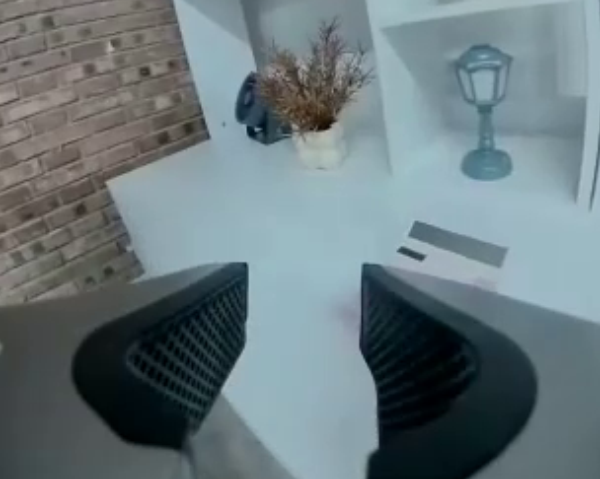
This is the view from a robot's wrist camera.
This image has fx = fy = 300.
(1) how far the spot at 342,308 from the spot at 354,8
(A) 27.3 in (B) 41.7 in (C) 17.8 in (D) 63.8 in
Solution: A
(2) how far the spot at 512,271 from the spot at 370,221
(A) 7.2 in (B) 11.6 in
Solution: A
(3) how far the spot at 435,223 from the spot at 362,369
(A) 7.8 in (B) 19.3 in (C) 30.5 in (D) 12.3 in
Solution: A
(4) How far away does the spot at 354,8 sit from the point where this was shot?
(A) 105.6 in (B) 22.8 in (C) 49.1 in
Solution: B
